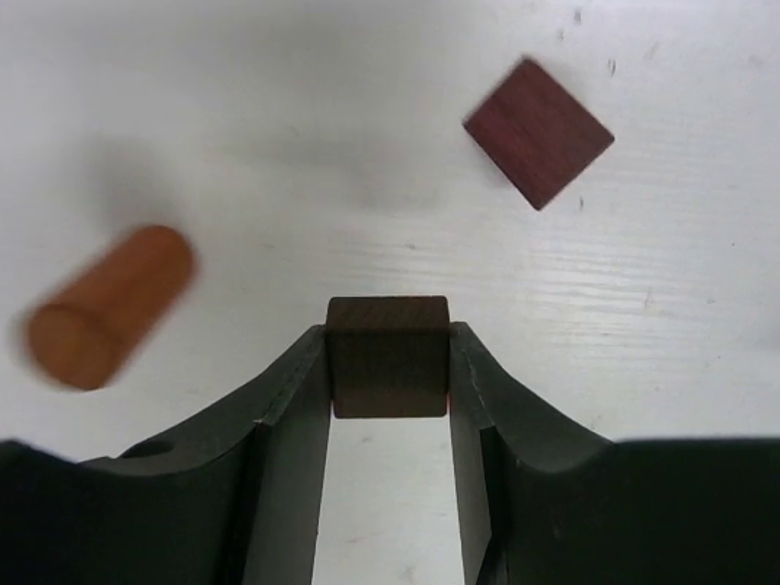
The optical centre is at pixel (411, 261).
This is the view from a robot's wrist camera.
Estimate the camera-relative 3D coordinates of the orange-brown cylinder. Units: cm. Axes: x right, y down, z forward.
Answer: (-8.8, 1.8, 15.4)
